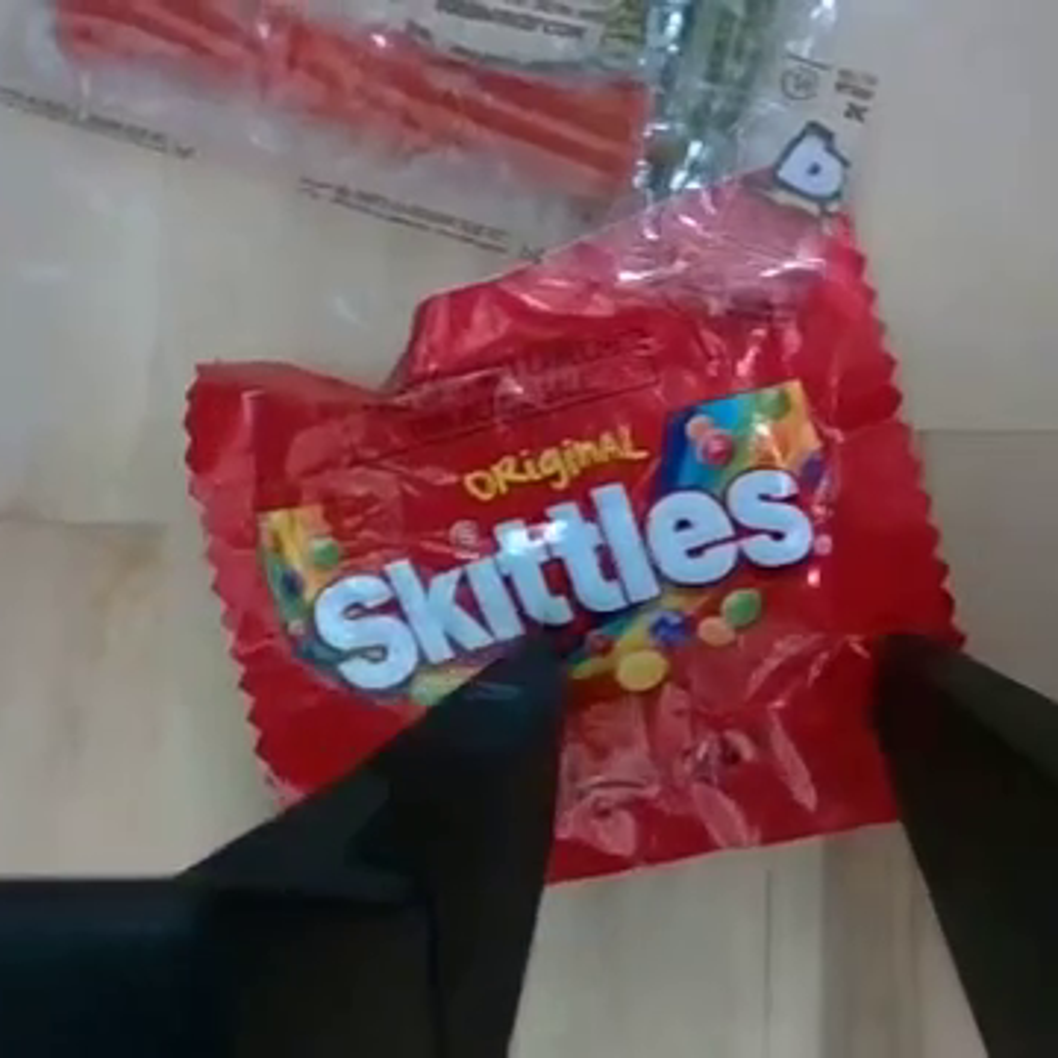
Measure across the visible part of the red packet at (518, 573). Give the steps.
Physical span ≈ 7.1 cm
Endpoints: (233, 643), (918, 476)
Span in the image = sqrt((918 - 233)^2 + (643 - 476)^2) = 705 px
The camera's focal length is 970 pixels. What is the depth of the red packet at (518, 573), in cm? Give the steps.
Depth = focal length * physical span / span in the image = 970 * 7.1 / 705 = 9.8 cm
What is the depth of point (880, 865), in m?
0.107
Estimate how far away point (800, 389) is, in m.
0.094
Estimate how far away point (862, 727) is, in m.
0.097
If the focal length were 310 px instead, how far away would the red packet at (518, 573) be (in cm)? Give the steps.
Depth = focal length * physical span / span in the image = 310 * 7.1 / 705 = 3.1 cm
